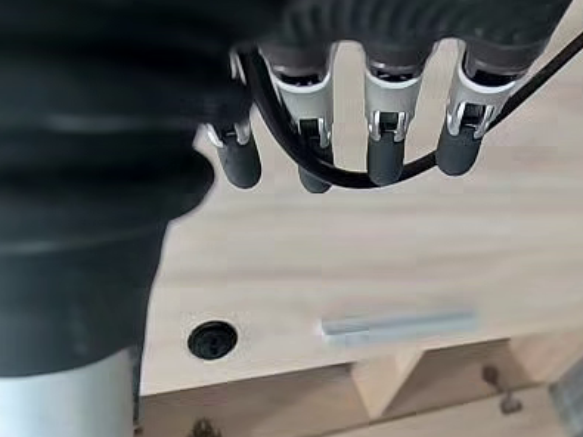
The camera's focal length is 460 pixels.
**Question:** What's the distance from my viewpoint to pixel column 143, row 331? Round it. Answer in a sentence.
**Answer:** Seen from the camera, pixel column 143, row 331 lies at a depth of 10 cm.

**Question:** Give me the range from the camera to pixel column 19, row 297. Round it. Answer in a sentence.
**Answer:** The range from the camera to pixel column 19, row 297 is 7 cm.

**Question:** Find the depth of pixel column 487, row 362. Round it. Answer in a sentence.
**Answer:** From where the picture was taken, pixel column 487, row 362 is about 90 cm away.

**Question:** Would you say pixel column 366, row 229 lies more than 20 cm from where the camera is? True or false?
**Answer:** true

